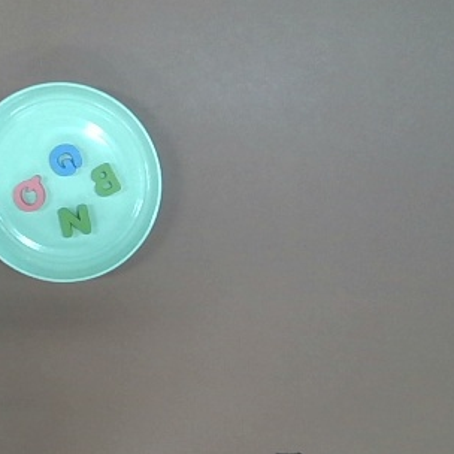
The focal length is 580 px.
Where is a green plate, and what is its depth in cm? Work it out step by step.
Position in the image: (60, 166)
Edge pixels: (61, 82), (61, 281)
Apparent size = 281 − 82 = 199 px
Actual size ≈ 19.7 cm
Distance = focal length × actual size ÷ apparent size = 580 × 19.7 ÷ 199 = 57.4 cm
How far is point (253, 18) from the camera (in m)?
0.563
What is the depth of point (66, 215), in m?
0.596
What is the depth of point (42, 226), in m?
0.599
